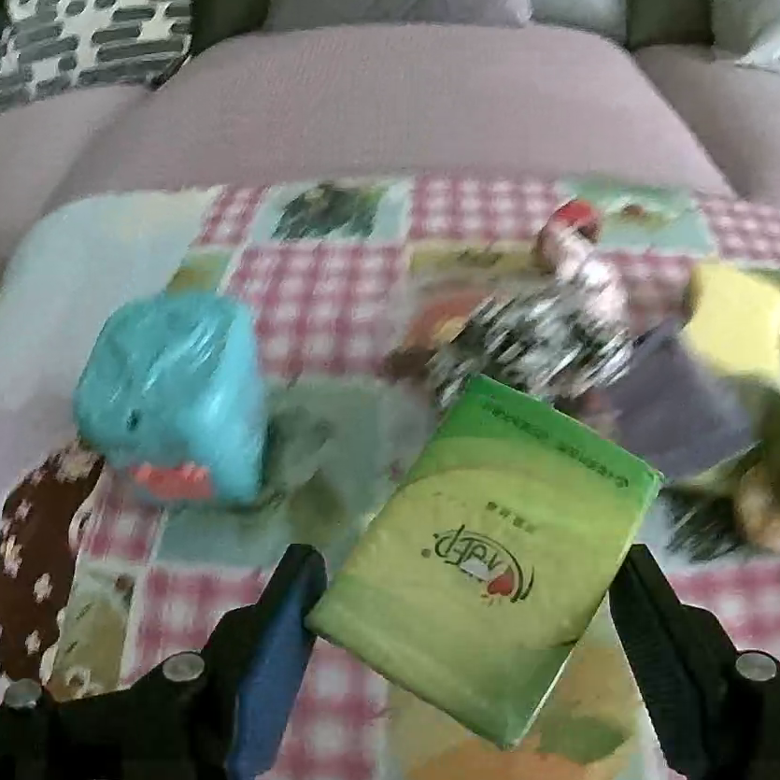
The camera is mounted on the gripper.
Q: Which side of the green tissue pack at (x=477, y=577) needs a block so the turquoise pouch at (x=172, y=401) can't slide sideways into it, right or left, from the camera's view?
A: Left.
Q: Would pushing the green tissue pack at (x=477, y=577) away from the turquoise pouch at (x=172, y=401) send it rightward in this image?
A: Yes.
